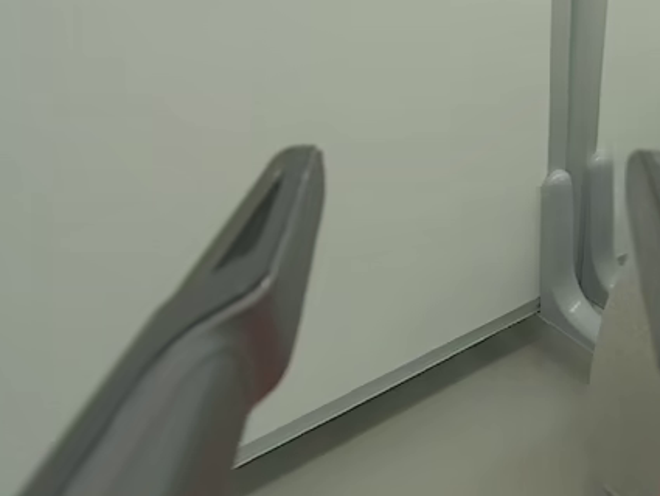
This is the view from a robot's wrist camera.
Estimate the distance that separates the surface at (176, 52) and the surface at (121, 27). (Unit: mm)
The distance from the surface at (176, 52) to the surface at (121, 27) is 41 millimetres.

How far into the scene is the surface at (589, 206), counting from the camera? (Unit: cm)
Relative to the camera, the surface at (589, 206) sits at a depth of 83.6 centimetres.

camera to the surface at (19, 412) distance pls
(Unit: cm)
Looking through the camera, the surface at (19, 412) is about 61.0 centimetres away.

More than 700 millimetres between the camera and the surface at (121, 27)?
Nope.

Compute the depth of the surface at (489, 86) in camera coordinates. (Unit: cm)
The camera sees the surface at (489, 86) at a depth of 70.3 centimetres.

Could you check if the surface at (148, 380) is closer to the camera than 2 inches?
Nope.

